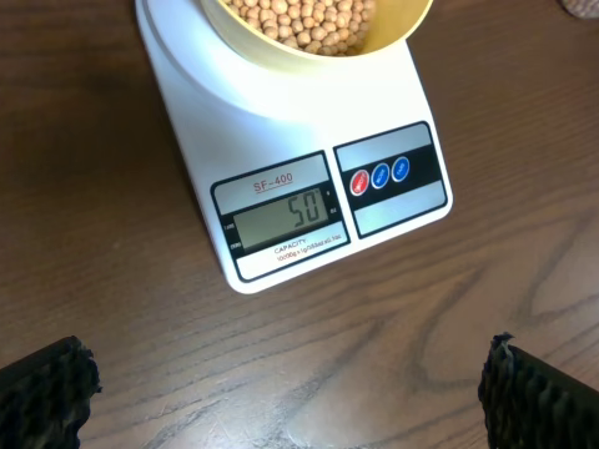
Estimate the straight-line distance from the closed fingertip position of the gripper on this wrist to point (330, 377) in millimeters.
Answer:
156

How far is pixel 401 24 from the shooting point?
19.3 centimetres

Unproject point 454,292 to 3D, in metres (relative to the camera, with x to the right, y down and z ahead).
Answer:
(0.103, 0.045, 0.271)

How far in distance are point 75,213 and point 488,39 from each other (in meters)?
0.304

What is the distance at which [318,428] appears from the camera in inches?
9.19

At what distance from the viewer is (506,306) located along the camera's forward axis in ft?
0.926

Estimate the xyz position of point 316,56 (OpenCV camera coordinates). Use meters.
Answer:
(0.007, -0.068, 0.164)

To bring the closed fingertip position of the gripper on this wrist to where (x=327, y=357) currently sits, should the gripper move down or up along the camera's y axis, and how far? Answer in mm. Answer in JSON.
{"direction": "down", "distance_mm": 45}

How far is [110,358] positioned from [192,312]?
1.82 inches

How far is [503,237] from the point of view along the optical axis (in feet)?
0.944

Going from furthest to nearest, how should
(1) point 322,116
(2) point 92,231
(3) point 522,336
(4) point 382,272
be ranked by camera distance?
(3) point 522,336 > (4) point 382,272 > (1) point 322,116 > (2) point 92,231

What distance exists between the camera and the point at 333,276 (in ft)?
0.806

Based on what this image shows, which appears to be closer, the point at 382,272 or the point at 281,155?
the point at 281,155

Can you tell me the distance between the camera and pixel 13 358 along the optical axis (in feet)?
0.627

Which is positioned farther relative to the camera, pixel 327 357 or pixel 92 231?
pixel 327 357

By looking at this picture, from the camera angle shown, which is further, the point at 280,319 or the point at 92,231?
the point at 280,319

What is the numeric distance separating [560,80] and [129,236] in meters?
0.337

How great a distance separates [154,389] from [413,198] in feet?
0.596

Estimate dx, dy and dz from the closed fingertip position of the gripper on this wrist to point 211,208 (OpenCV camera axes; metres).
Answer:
(-0.042, -0.042, 0.112)

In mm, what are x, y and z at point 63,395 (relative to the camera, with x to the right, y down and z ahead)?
(-49, 36, 83)

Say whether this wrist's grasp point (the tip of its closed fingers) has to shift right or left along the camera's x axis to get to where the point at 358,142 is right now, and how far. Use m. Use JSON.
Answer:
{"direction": "right", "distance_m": 0.037}

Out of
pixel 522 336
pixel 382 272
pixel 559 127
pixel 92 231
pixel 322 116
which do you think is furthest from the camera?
pixel 559 127

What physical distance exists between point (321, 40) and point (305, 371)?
180 millimetres

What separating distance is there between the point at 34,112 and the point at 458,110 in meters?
0.263

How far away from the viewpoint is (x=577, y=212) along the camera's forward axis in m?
0.311

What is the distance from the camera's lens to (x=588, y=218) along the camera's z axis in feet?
1.032

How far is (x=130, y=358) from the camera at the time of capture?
207 mm
